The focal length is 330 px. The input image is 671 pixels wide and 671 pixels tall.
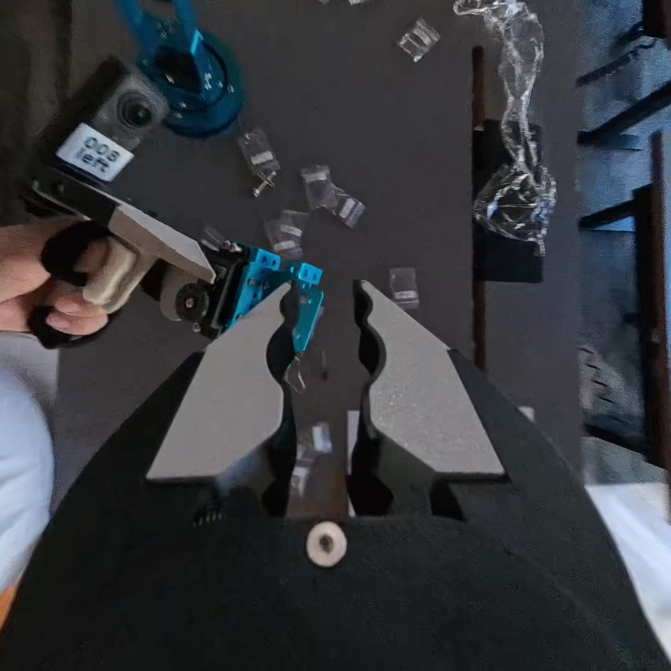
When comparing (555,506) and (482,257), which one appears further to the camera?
(482,257)

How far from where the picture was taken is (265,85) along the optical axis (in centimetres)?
45.4

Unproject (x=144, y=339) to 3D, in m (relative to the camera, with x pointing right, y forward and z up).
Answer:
(-0.260, 0.449, -0.002)

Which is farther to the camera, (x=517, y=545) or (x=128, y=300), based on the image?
(x=128, y=300)

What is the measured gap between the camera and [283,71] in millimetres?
457

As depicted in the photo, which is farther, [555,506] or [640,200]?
[640,200]

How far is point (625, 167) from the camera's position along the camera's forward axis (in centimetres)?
169.5

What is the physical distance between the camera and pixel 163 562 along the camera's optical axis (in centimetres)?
5.1

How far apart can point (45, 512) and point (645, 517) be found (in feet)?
7.822

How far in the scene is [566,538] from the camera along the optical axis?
0.188 ft

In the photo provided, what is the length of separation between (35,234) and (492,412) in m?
0.259

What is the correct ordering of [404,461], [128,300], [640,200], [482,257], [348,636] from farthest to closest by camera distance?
[640,200] > [482,257] > [128,300] > [404,461] > [348,636]

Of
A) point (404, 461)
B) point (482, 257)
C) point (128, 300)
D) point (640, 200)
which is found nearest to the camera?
point (404, 461)

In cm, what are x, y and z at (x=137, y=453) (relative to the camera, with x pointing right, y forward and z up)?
(-4.0, 6.9, -2.3)

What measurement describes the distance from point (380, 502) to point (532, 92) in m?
0.664

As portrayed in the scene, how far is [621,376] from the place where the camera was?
1.723 meters

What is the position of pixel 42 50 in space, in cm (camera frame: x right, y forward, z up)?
(-125.8, 132.5, 123.0)

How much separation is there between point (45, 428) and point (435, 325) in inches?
21.45

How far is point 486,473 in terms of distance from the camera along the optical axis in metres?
0.066

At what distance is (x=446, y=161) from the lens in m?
0.495

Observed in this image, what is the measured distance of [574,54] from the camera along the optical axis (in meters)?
0.516

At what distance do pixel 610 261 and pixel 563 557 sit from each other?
2202 mm

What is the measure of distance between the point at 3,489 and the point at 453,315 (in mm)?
600
